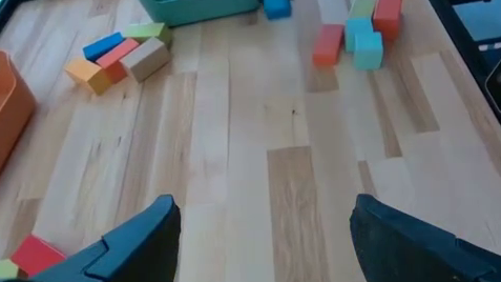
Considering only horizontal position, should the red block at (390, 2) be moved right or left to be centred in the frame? Left
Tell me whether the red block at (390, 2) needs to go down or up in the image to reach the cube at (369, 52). Down
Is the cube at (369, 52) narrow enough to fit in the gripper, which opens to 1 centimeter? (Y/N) N
